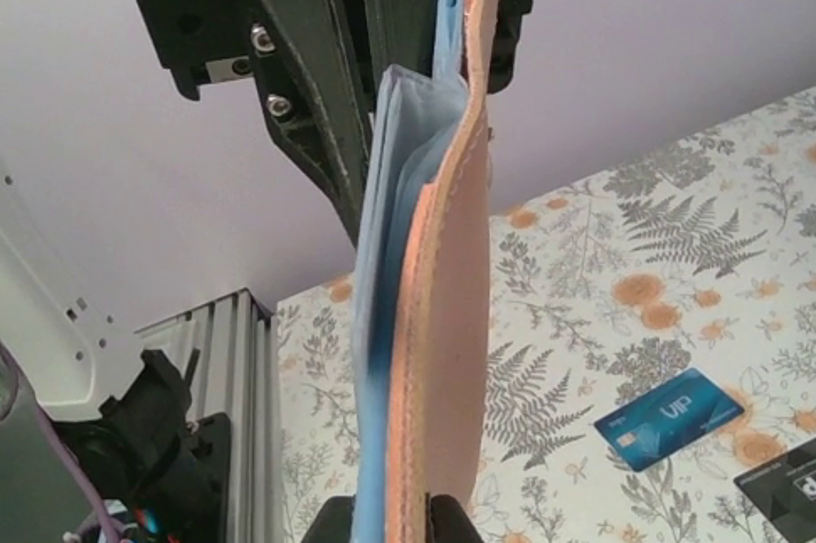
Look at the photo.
1. To look directly at the blue card at pixel (683, 409), should a person sharing the camera's viewpoint turn left or right?
Right.
2. Suppose the lens faces north horizontally: is the blue card at pixel (683, 409) more to the east or west of the image centre?
East.
